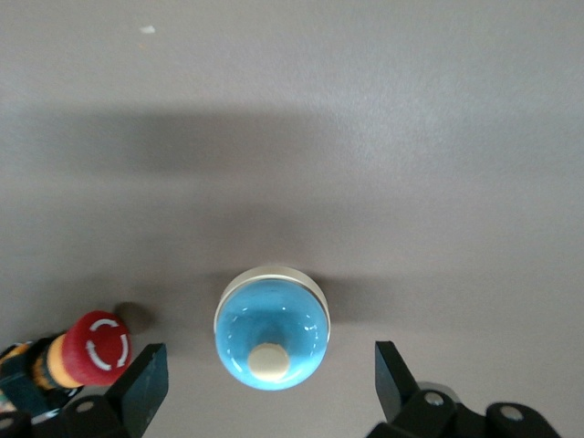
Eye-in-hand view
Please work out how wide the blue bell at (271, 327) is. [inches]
Edge to edge, the blue bell at (271, 327) spans 2.3 in.
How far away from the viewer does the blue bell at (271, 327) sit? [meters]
The camera is separated from the blue bell at (271, 327) by 0.161 m.
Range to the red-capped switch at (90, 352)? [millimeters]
The red-capped switch at (90, 352) is at a depth of 173 mm.
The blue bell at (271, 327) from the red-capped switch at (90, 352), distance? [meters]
The distance separating the blue bell at (271, 327) and the red-capped switch at (90, 352) is roughly 0.093 m.
